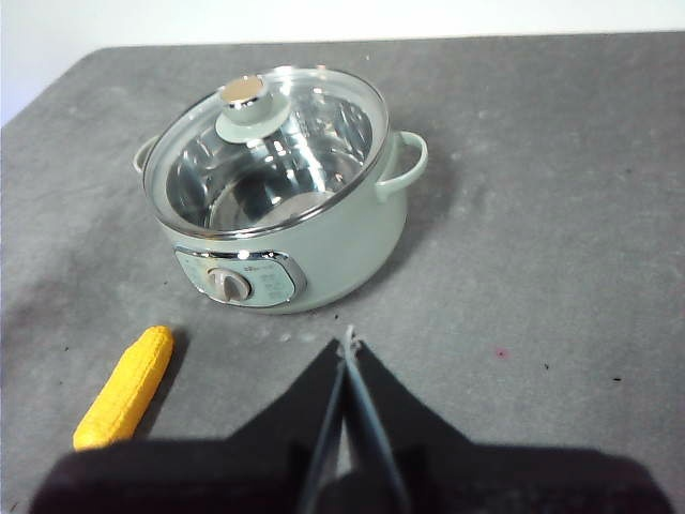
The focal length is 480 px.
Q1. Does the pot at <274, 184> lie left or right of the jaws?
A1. Looks like left.

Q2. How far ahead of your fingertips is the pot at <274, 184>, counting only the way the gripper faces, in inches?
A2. Roughly 17.2 inches.

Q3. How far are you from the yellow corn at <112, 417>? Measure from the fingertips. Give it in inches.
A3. Close to 14.6 inches.

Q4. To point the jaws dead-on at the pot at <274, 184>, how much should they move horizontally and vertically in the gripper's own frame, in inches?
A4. You'd move 3.5 inches to the left and 2.1 inches down.

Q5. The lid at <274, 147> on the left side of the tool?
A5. yes

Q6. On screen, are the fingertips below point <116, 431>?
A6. No.

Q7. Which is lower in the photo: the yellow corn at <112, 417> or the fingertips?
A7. In the photo, the yellow corn at <112, 417> appears lower than the fingertips.

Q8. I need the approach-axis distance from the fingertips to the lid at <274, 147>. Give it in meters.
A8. 0.420 meters or so.

